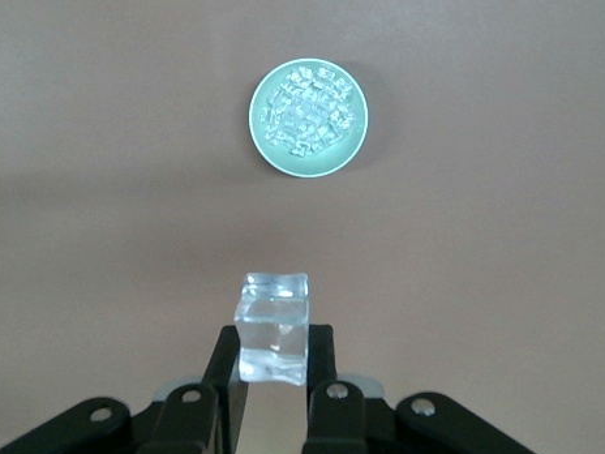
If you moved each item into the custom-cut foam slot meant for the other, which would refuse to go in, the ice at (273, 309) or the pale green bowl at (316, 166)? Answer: The pale green bowl
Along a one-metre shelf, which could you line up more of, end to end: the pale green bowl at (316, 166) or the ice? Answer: The ice
